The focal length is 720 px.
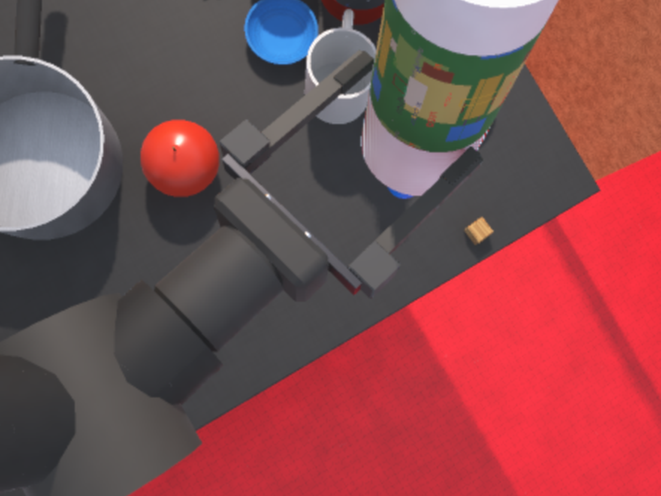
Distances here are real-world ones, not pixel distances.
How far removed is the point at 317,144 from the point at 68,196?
27.5 cm

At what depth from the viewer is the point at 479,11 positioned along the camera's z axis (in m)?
0.327

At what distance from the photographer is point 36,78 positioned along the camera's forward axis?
0.758 m

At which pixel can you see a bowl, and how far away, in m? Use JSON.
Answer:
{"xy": [280, 29], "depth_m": 0.822}

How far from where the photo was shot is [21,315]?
2.544 feet

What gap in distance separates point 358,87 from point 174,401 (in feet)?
1.668

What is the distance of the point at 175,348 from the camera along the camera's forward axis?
0.395 metres

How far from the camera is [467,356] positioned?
1.612 meters

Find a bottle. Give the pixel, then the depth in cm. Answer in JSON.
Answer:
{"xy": [461, 18], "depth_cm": 33.5}

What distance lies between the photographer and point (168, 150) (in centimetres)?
72.9

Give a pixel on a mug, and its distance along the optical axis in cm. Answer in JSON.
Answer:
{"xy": [329, 59], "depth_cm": 80.6}

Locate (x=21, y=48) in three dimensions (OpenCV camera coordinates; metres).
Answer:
(-0.297, -0.192, 0.708)

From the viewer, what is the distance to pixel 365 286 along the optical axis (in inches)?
17.13

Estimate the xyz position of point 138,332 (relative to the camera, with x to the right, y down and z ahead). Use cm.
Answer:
(-10.3, 4.5, 39.3)

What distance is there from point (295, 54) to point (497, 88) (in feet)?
1.490

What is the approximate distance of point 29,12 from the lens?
2.318 feet

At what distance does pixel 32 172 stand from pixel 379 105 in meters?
0.478
